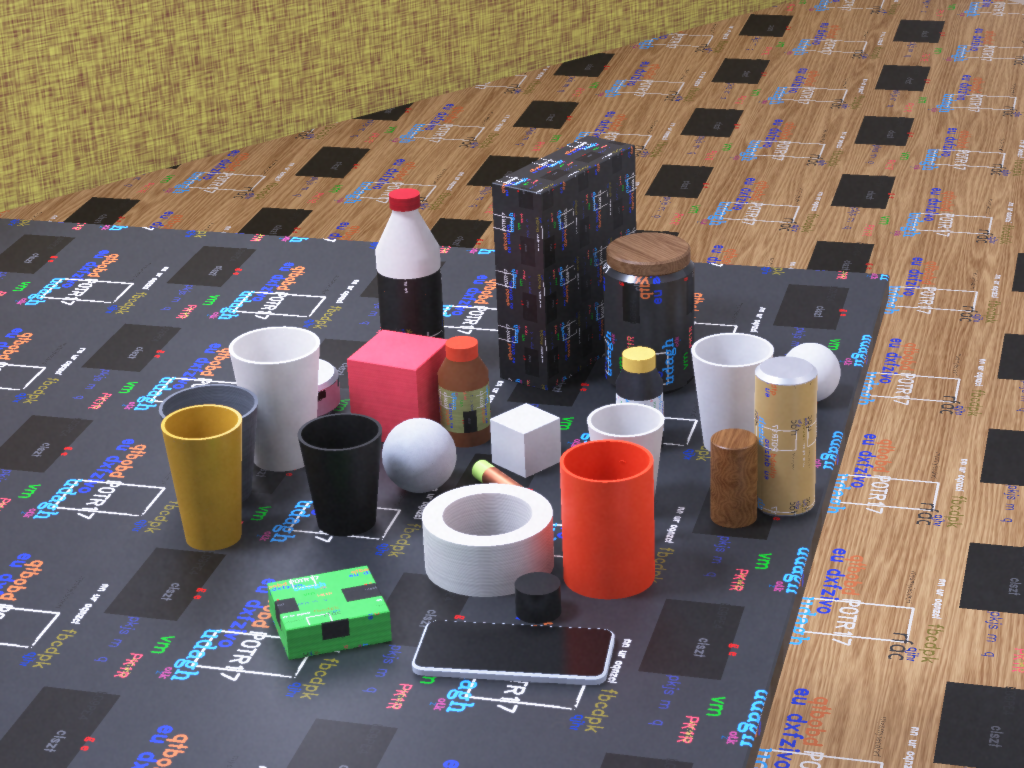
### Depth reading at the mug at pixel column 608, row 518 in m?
1.84 meters

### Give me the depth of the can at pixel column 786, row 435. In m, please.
1.95 meters

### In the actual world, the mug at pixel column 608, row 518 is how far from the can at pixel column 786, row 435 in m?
0.20 meters

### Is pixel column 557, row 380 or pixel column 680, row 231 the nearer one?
pixel column 557, row 380

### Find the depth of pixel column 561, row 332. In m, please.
2.23 meters

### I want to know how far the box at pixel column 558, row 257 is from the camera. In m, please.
2.20 meters

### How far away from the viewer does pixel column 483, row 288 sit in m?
2.48 meters

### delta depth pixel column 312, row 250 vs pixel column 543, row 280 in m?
0.41 meters

